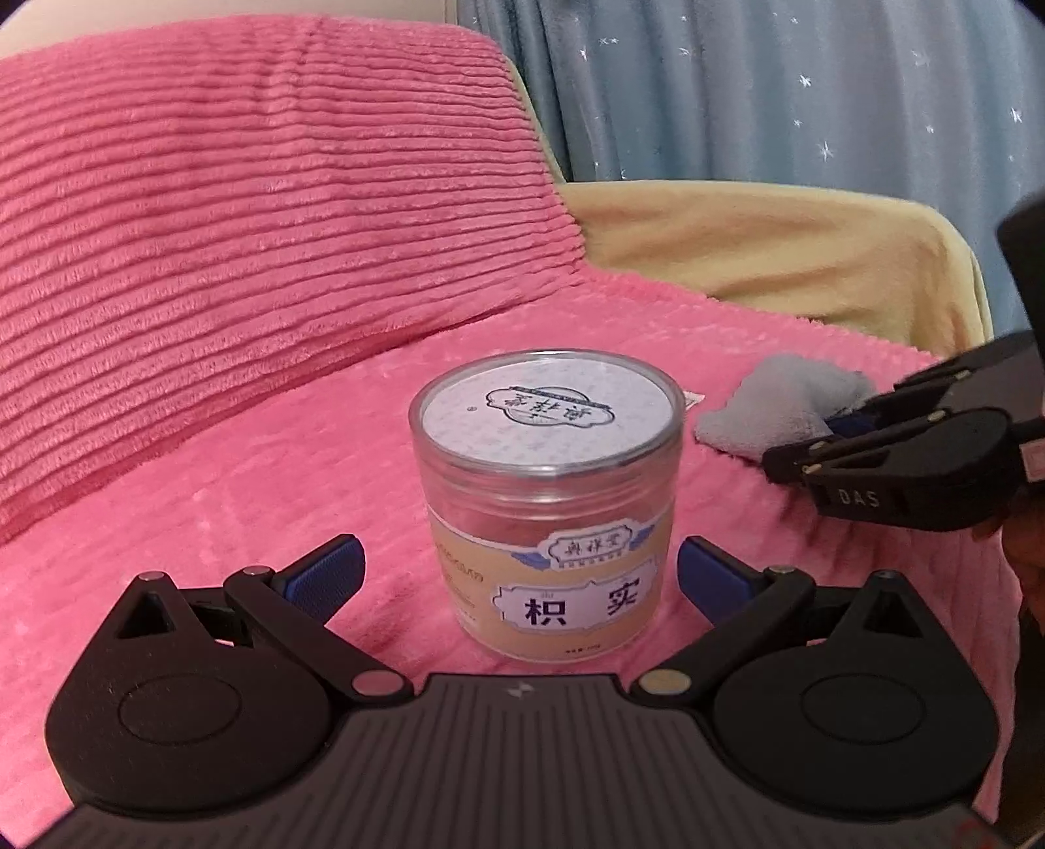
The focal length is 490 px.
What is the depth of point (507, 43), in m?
0.628
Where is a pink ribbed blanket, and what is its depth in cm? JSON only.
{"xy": [237, 210], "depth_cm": 32.6}
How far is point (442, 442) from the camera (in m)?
0.136
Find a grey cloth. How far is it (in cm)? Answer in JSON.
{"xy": [785, 402], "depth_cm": 23.1}
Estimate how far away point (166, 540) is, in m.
0.220
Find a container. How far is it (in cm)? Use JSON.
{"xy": [549, 455], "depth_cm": 12.6}
